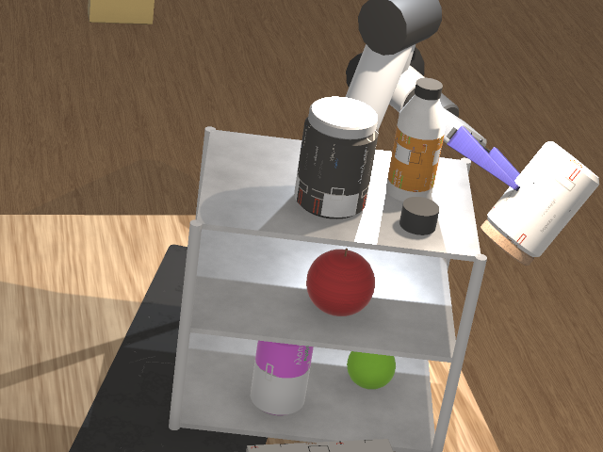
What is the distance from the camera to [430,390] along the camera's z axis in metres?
1.87

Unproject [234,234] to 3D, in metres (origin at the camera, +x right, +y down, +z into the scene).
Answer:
(-0.085, 0.011, 1.862)

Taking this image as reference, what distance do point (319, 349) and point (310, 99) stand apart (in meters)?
2.13

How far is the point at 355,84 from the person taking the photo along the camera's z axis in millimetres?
2009

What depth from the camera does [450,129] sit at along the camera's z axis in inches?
77.51

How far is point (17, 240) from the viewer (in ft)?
6.74

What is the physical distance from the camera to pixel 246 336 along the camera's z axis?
168.7 centimetres

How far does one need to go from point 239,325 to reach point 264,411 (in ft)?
0.48

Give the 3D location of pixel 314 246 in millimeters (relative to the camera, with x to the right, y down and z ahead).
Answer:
(16, 25, 1864)

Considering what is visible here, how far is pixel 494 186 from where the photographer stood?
3704mm

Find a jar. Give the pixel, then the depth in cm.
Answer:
(336, 157), 160.6 cm

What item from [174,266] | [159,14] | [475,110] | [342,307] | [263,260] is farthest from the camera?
[159,14]

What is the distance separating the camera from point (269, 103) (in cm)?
393.9

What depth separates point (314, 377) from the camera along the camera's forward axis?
73.39 inches

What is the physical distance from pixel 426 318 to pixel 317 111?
30.5 centimetres

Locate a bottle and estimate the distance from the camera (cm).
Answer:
(417,143), 166.6 cm

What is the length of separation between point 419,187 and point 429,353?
191mm

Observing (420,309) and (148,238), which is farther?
(148,238)
